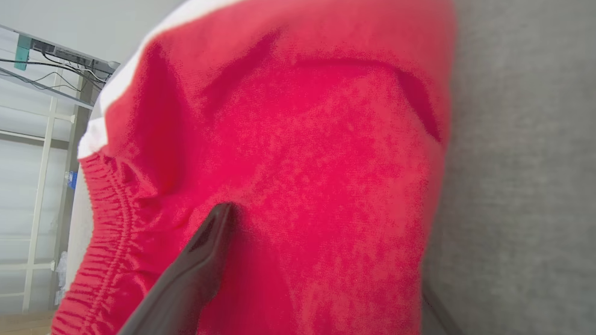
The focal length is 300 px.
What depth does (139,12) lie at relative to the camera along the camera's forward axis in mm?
750

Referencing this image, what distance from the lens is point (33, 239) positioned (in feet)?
5.587

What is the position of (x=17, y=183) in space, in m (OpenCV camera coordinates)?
(-1.695, 0.095, 1.707)

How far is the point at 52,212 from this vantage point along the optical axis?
177.2 centimetres

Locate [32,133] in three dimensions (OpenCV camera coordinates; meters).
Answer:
(-1.606, -0.206, 1.731)

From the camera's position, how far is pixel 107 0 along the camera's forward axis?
2.334 feet

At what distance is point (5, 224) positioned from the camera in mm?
1663

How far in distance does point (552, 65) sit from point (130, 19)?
0.951m

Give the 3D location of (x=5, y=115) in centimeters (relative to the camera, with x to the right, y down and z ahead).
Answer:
(-168.8, -30.6, 163.6)

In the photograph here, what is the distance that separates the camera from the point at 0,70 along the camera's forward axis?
3.822ft

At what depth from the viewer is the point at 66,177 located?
187.2 cm

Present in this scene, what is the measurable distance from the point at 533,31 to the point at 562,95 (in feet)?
0.051

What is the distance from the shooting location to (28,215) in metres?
1.744

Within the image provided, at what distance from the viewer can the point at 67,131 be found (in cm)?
185.9

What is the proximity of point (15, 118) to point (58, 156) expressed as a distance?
298mm
